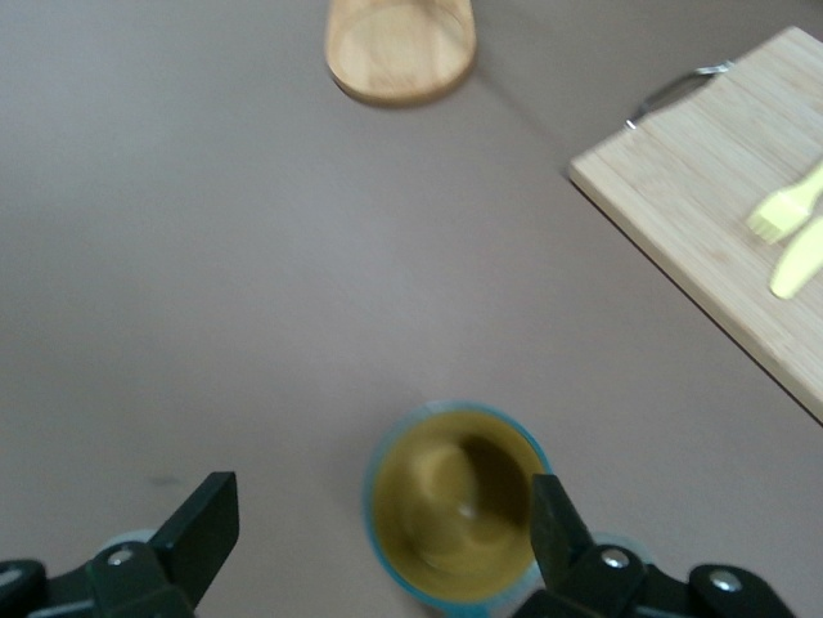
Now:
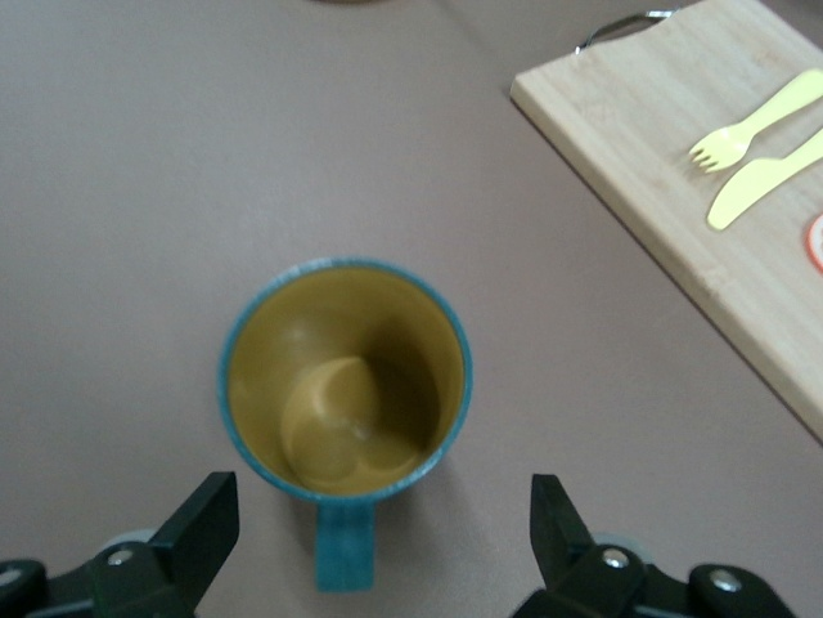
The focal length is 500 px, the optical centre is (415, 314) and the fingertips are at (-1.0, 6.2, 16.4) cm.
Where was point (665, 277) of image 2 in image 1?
[734, 346]
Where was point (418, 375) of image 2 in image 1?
[510, 462]
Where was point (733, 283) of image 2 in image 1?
[801, 350]
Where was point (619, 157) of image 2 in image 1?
[678, 233]
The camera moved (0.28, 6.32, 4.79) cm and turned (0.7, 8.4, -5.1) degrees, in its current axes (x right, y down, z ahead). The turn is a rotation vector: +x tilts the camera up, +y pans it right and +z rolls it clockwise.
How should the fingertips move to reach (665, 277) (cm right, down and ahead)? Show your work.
Same point in image 1: (734, 346)
Lens distortion: small
Corrected for the turn = (734, 346) rotated by (-0.7, -8.4, 5.1) degrees = (635, 373)
Parallax in y = 373 - 277 = 96 px
Pixels from centre = 373 - 314 = 59 px
Depth = (focal length * move down - pixels from centre * move ahead) / parallax = (500 * 6.32 - 59 * 4.79) / 96 = (3160 - 282.61) / 96 = 2877.39 / 96 = 30.0 cm
Right of the camera = (x - centre x) * depth / focal length = (665 - 415) * 30.0 / 500 = 15.0 cm
Down from the camera = (y - centre y) * depth / focal length = (277 - 314) * 30.0 / 500 = -2.2 cm
Offset = (right, down, depth) - fingertips = (15.0, -2.2, 30.0) - (-1.0, 6.2, 16.4) = (16.0, -8.4, 13.6) cm
If I closed now, would that point be between the fingertips? no
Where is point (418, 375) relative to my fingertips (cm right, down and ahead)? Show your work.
Same point in image 1: (510, 462)
Lens distortion: small
Corrected for the turn = (510, 462) rotated by (-0.7, -8.4, 5.1) degrees = (422, 471)
Parallax in y = 471 - 375 = 96 px
Pixels from centre = 471 - 314 = 157 px
Depth = (focal length * move down - pixels from centre * move ahead) / parallax = (500 * 6.32 - 157 * 4.79) / 96 = (3160 - 752.03) / 96 = 2407.97 / 96 = 25.1 cm
Right of the camera = (x - centre x) * depth / focal length = (418 - 415) * 25.1 / 500 = 0.2 cm
Down from the camera = (y - centre y) * depth / focal length = (375 - 314) * 25.1 / 500 = 3.1 cm
Offset = (right, down, depth) - fingertips = (0.2, 3.1, 25.1) - (-1.0, 6.2, 16.4) = (1.2, -3.1, 8.7) cm
If I closed now, would that point be between the fingertips? no
